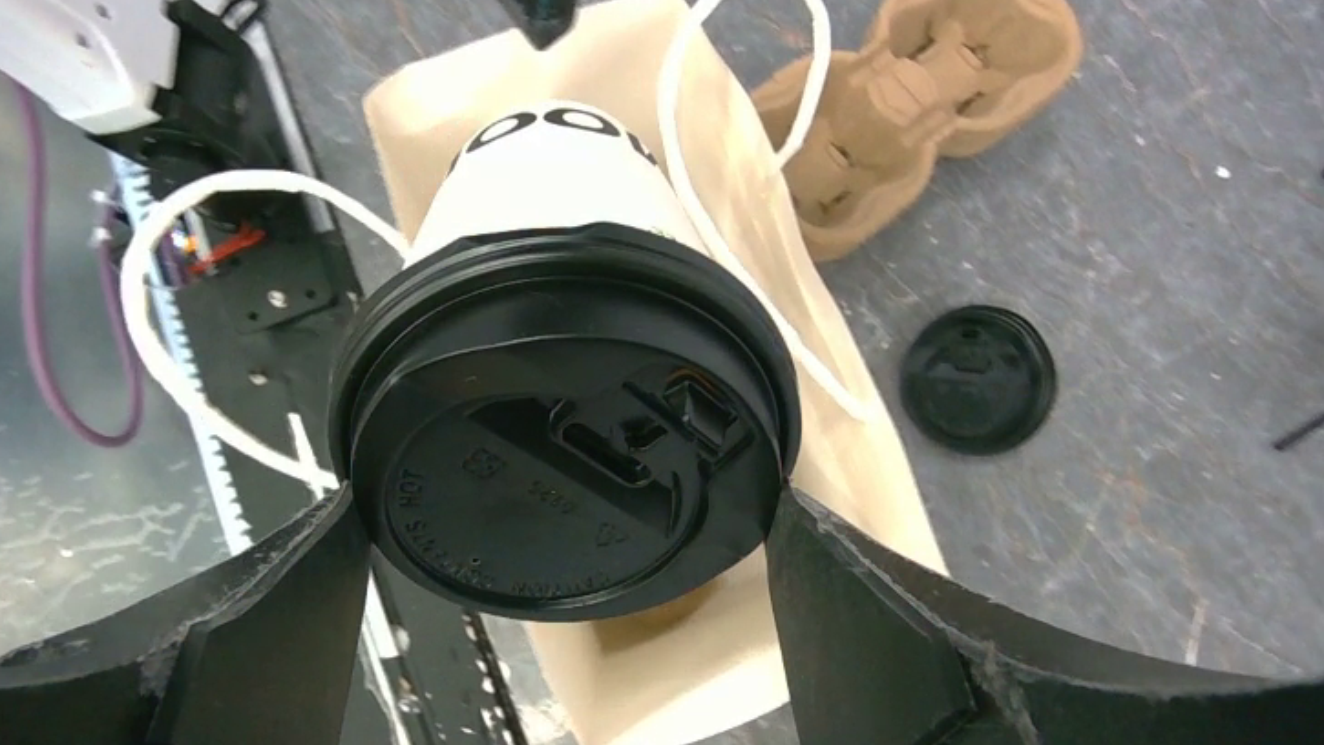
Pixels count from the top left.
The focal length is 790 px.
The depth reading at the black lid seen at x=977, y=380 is 19.3 inches.
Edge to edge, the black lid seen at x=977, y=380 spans 3.5 inches.
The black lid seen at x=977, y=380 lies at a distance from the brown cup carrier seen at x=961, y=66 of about 7.7 inches.
